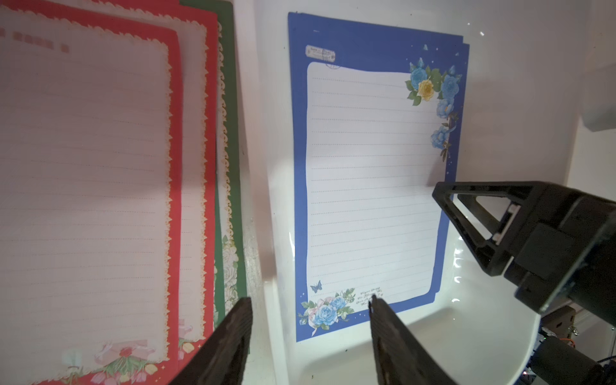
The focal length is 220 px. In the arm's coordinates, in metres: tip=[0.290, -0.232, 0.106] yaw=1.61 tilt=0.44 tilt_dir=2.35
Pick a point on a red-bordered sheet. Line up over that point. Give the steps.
Red-bordered sheet: pixel (90, 81)
Where the gripper would land: (273, 235)
Error right in the image ≈ -0.106 m
Error up in the image ≈ 0.104 m
Image right, in the arm's axes = (cos(yaw), sin(yaw)) = (cos(1.61), sin(1.61)) = (-0.039, 0.999)
Image up, in the arm's axes = (-sin(yaw), cos(yaw)) = (-0.999, -0.039)
Move = error right × image right + error up × image up = -0.106 × (-0.039, 0.999) + 0.104 × (-0.999, -0.039) = (-0.100, -0.110) m
Target = tip + move = (0.290, -0.232) + (-0.100, -0.110) = (0.190, -0.342) m
Distance to move = √((-0.100)² + (-0.110)²) = 0.149 m
Lined up before the move (within 0.02 m)? 0.149 ≥ 0.02, so no
